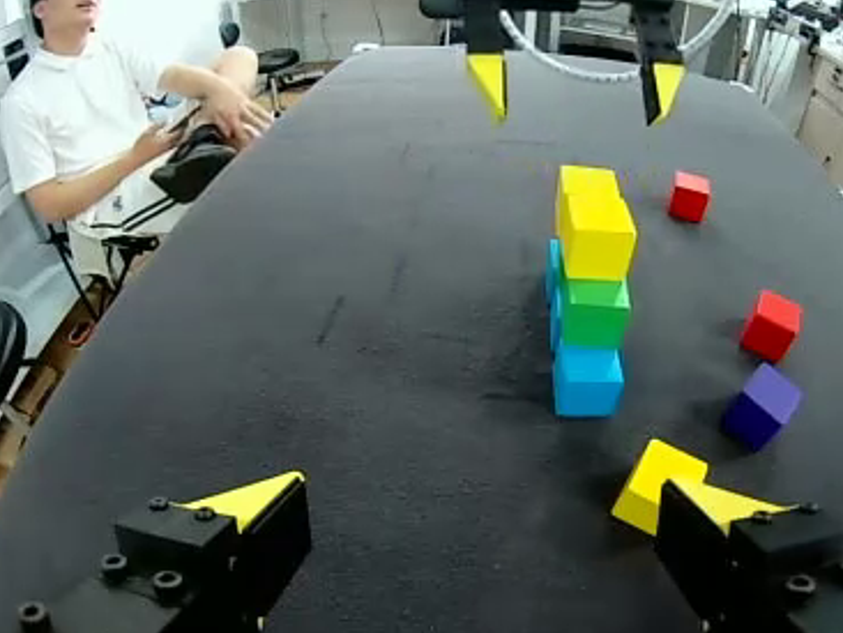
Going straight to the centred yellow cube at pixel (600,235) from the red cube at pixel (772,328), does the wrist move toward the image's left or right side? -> left
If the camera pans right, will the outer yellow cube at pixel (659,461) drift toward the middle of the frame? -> yes
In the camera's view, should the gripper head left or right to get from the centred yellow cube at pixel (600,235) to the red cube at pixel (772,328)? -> right
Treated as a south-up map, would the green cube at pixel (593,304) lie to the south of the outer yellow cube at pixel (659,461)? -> yes
